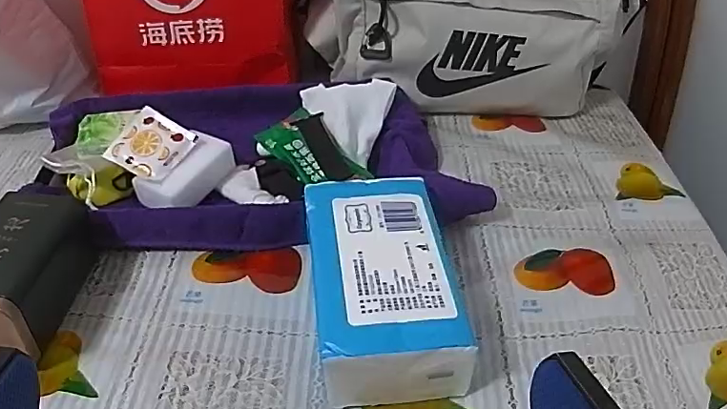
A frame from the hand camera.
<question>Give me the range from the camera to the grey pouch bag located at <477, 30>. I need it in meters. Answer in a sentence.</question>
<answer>Measured from the camera, the grey pouch bag located at <477, 30> is 0.570 meters away.</answer>
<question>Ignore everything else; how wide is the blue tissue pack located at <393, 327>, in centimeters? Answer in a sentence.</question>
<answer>Width-wise, the blue tissue pack located at <393, 327> comes in at 8.8 centimeters.</answer>
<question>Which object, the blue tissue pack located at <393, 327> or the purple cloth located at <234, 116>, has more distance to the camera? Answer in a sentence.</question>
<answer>Between the purple cloth located at <234, 116> and the blue tissue pack located at <393, 327>, the one that lies farther from the camera is the purple cloth.</answer>
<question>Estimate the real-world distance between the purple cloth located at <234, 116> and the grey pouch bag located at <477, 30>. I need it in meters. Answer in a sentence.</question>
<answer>The distance separating the purple cloth located at <234, 116> and the grey pouch bag located at <477, 30> is roughly 0.272 meters.</answer>
